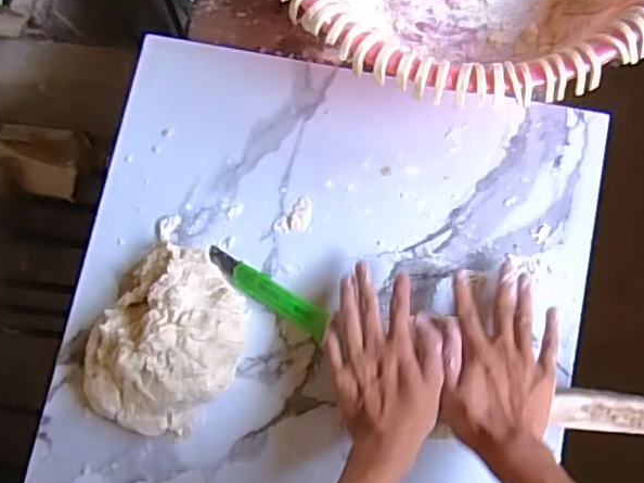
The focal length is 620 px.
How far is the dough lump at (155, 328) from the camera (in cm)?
57.3
